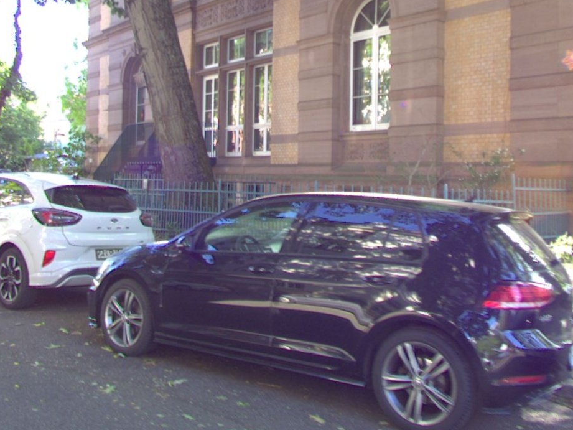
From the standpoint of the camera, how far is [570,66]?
33.9 ft

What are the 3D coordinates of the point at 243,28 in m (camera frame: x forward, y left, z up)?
(17.35, 1.22, 5.20)

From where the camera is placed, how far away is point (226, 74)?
18.2 metres

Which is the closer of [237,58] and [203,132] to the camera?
[203,132]

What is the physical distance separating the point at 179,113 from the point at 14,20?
12.7m

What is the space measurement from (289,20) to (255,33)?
6.19 ft

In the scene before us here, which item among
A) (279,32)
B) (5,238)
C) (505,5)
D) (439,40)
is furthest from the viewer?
(279,32)

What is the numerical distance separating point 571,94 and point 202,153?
6576 millimetres

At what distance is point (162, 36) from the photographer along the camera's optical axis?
459 inches

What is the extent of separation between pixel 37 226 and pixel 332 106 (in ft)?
28.8

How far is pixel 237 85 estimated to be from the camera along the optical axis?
58.6 feet

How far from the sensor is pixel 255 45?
678 inches

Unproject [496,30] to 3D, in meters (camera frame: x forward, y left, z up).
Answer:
(11.32, -3.88, 3.32)

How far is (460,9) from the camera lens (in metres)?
11.9

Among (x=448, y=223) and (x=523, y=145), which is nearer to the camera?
(x=448, y=223)

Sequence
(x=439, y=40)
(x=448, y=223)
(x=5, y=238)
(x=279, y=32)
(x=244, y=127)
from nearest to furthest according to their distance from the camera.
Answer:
(x=448, y=223) → (x=5, y=238) → (x=439, y=40) → (x=279, y=32) → (x=244, y=127)

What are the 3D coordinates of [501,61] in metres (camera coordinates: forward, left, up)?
(11.32, -3.93, 2.75)

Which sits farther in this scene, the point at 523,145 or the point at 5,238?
the point at 523,145

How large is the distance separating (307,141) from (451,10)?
454 centimetres

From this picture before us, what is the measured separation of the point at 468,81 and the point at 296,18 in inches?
211

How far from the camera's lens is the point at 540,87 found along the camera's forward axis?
10.8 meters

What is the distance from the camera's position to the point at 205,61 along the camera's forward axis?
1917 centimetres

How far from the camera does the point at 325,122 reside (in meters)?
14.4
